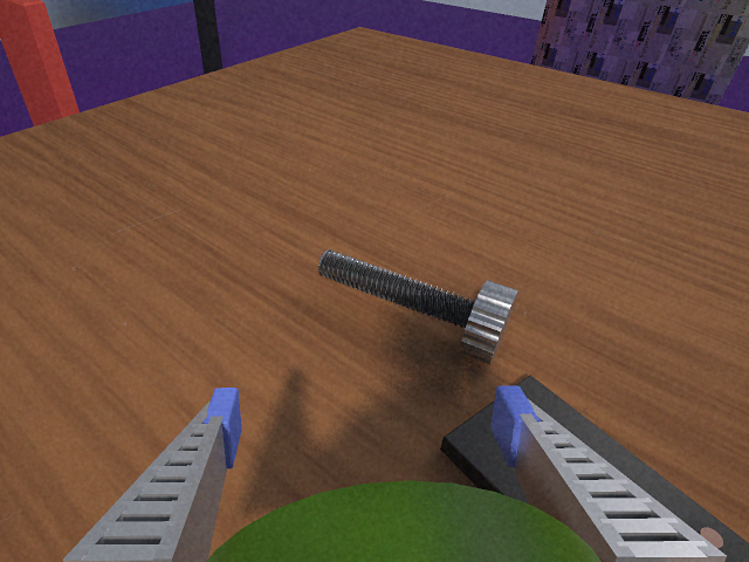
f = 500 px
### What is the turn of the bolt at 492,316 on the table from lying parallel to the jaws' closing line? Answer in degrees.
31

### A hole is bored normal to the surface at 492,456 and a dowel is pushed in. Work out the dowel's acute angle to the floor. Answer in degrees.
90

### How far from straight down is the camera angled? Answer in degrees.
50

